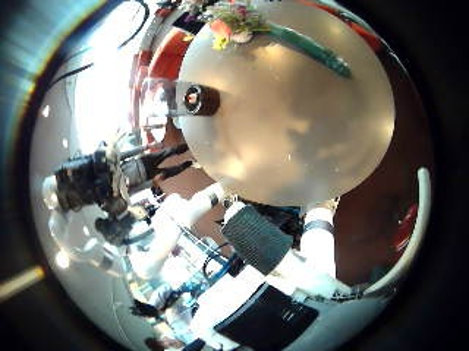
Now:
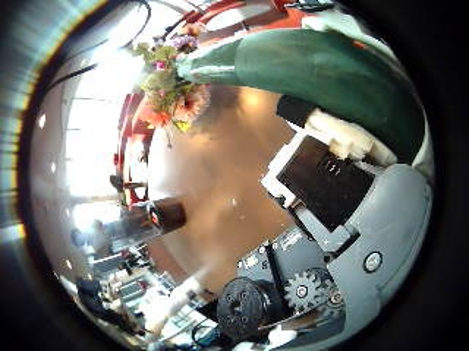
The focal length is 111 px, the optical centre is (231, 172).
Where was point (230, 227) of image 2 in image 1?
[266, 90]
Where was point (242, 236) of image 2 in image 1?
[277, 95]
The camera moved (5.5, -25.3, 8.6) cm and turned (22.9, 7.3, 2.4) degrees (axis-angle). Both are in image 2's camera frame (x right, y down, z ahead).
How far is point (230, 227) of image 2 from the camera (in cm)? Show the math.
Match in image 1: (266, 90)
Lens distortion: too large to triangulate
Estimated depth ~ 25.9 cm
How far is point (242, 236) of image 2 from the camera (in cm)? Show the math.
Match in image 1: (277, 95)
Lens distortion: too large to triangulate
Estimated depth ~ 24.3 cm
